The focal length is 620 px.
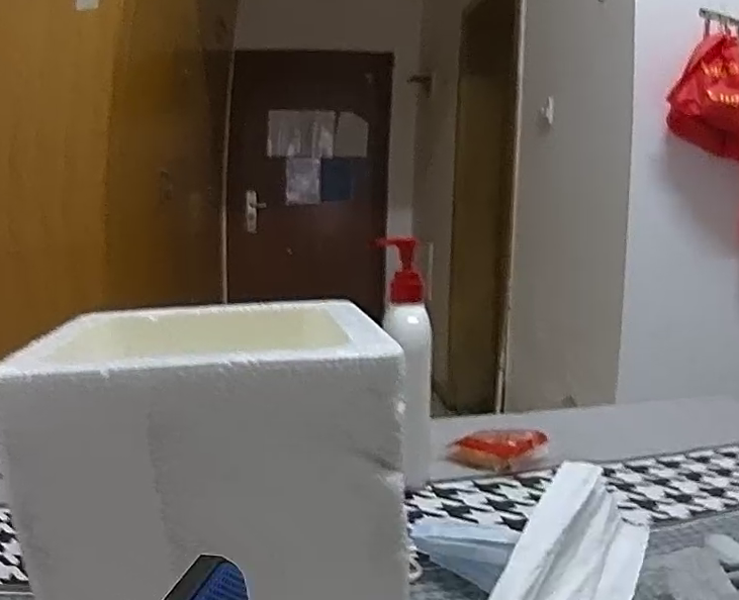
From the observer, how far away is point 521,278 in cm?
216.0

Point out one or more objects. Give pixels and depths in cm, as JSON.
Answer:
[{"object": "blue face mask", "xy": [461, 547], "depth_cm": 33.2}, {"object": "white foam box", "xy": [215, 482], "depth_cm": 23.5}, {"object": "grey sock", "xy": [688, 599], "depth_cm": 26.2}, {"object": "red packet", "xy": [497, 448], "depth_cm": 51.4}]

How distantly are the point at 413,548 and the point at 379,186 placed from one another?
3722 mm

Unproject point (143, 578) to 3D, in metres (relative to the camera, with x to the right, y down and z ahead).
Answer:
(-0.101, 0.112, 0.233)

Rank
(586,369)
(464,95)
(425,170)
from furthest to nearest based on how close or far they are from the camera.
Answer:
(425,170)
(464,95)
(586,369)

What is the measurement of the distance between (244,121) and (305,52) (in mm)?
593

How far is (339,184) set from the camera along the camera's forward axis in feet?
13.00

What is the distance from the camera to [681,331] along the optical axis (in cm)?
149.2

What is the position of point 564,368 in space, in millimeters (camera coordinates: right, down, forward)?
(589, 204, 1811)

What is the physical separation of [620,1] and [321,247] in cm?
276.4

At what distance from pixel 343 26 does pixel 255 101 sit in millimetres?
745

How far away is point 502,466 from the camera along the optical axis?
1.656 feet

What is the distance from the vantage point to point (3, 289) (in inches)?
53.96

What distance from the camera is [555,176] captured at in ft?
6.17

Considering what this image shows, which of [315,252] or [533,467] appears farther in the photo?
[315,252]

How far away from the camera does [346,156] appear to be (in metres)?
3.95

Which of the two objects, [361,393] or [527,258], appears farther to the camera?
[527,258]

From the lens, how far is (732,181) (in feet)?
4.77
